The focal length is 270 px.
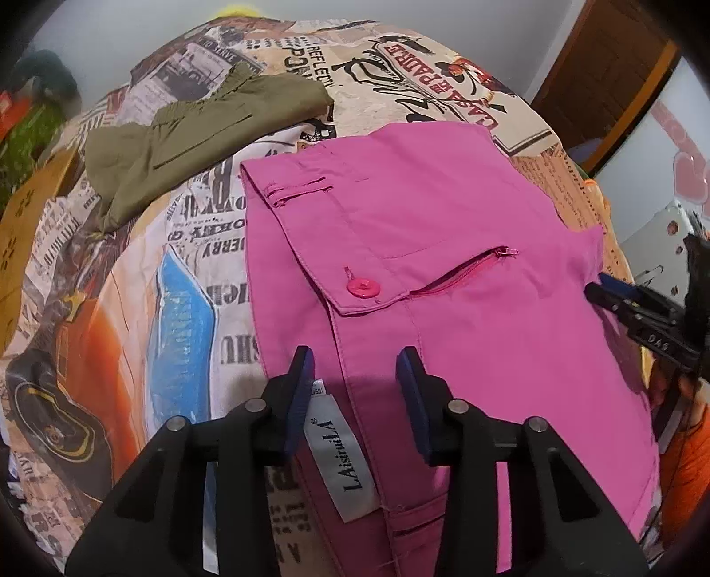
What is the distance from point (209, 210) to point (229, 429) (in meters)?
0.181

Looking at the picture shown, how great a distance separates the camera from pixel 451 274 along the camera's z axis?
0.525 ft

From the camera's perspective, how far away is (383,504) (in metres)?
0.085

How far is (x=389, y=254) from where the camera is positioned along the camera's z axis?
16.3 centimetres

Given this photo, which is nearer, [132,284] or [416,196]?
[132,284]

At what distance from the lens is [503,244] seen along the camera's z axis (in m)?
0.177

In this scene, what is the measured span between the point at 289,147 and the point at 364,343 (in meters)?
0.198

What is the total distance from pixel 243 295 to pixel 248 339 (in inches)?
1.09

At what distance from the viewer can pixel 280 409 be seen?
0.076 m

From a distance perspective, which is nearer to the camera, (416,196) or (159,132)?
(416,196)

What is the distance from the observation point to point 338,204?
183 millimetres

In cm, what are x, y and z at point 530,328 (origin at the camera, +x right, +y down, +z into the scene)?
(11.4, 2.8, 15.1)

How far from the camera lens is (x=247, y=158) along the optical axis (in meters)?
0.206

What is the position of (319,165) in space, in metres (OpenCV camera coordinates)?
(-0.030, -0.098, 0.207)

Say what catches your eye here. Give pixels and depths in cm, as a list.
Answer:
- pink button (363,287): 14.3 cm
- printed bedspread (133,288): 14.4 cm

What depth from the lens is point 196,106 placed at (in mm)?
256

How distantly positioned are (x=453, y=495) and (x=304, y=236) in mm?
147

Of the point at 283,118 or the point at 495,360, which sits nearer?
the point at 495,360
